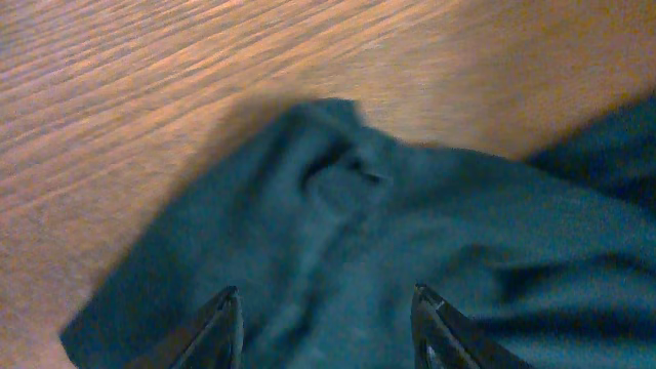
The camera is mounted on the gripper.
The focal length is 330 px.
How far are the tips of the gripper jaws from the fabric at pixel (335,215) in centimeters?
4.9 cm
